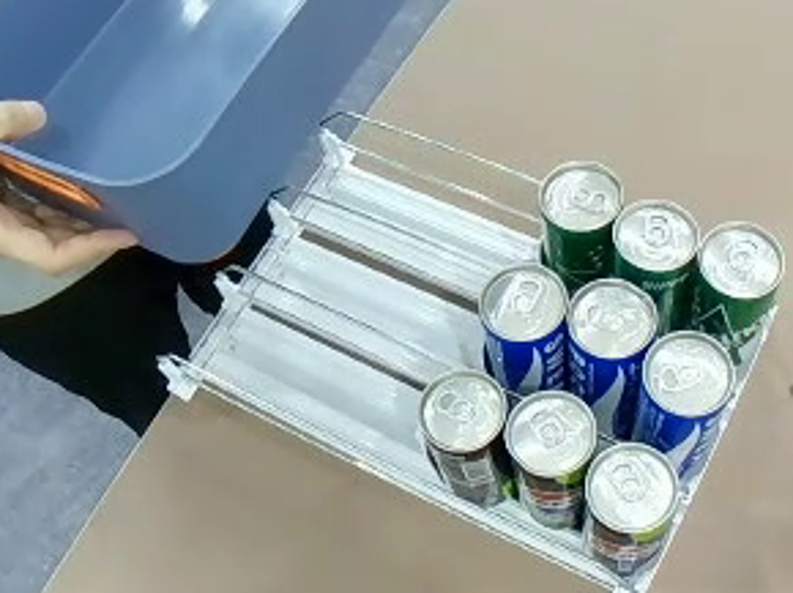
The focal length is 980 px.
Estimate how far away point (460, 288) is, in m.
0.727
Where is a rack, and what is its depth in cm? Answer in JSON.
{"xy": [351, 312], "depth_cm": 73.2}
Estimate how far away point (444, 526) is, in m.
0.662
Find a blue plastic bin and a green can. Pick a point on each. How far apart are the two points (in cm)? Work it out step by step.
Blue plastic bin: at (192, 17), depth ≈ 60.9 cm
Green can: at (654, 236), depth ≈ 56.8 cm
Gap in the image plane ≈ 32.8 cm
Depth gap = 60.9 − 56.8 = 4.1 cm
Total distance = √(gap in the image plane² + depth gap²) = √(32.8² + 4.1²) = 33.1 cm
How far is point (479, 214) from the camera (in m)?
0.754
